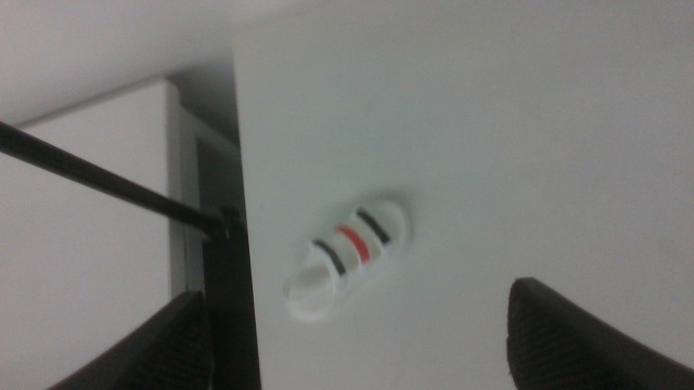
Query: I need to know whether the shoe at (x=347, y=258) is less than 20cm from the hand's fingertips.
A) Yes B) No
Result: B
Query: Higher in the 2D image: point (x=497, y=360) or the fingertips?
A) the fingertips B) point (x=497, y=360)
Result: A
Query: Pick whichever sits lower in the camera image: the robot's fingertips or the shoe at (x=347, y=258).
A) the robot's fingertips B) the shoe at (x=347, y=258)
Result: A
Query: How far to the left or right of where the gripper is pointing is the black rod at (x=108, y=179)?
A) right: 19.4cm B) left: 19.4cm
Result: B
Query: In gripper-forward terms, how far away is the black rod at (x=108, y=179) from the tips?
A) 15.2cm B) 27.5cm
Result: B
